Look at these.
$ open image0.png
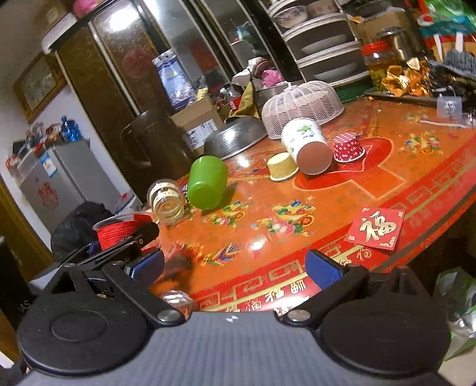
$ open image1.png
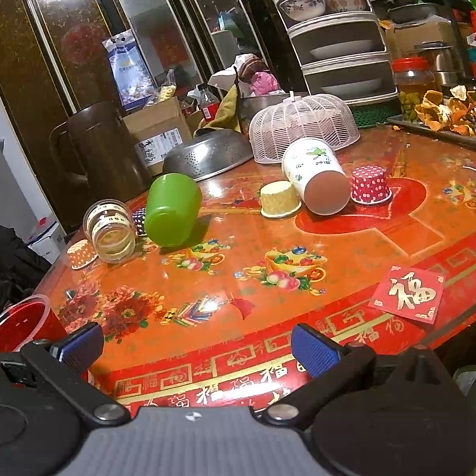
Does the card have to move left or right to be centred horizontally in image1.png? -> Left.
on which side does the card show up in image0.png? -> Right.
